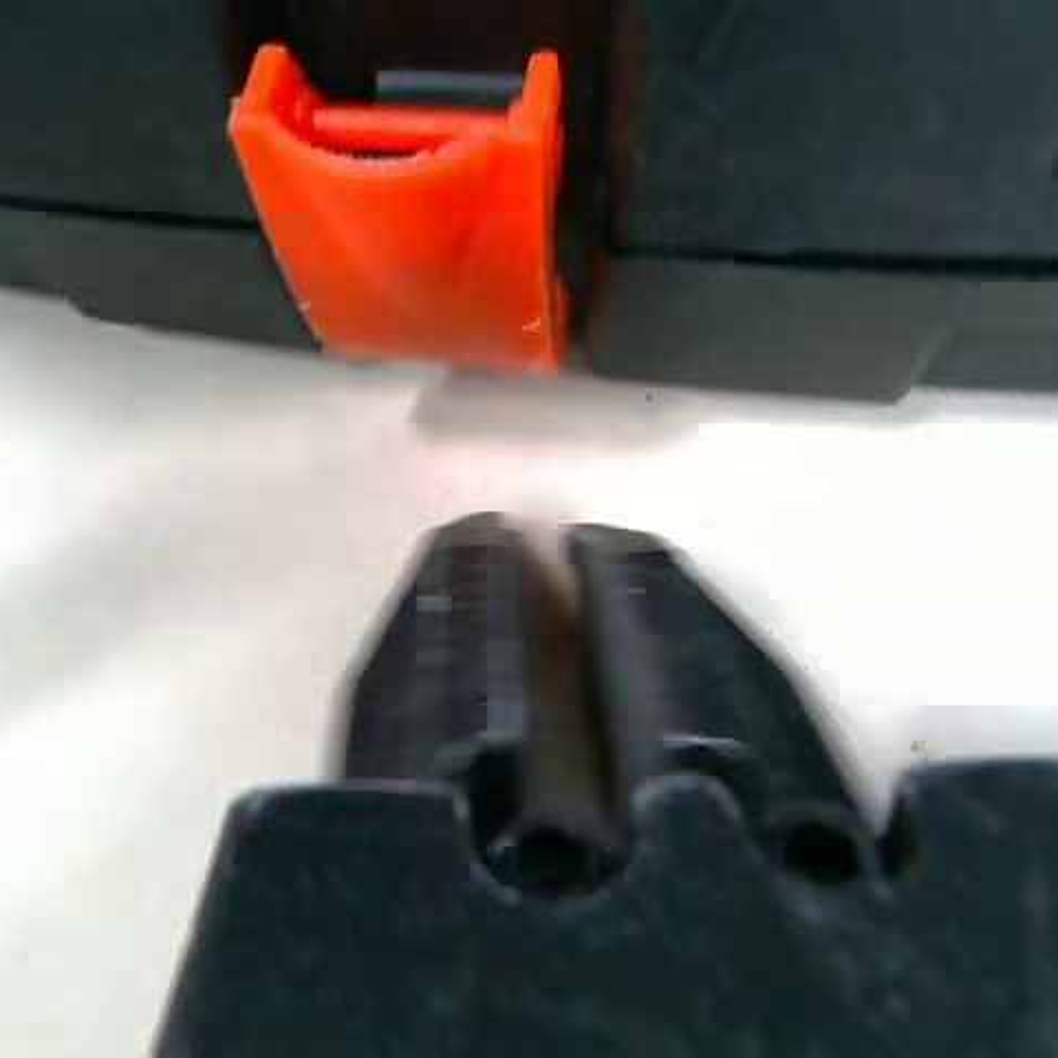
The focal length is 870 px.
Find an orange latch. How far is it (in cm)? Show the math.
Position in the image: (406, 203)
Endpoints: (254, 204), (554, 211)
Size in pixels = √((554 - 254)² + (211 - 204)²) = 300 px
True size ≈ 2.9 cm
Depth = focal length × true size / size in pixels = 870 × 2.9 / 300 = 8.4 cm
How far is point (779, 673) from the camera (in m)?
0.081
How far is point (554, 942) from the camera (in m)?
0.050
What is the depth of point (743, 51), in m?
0.072
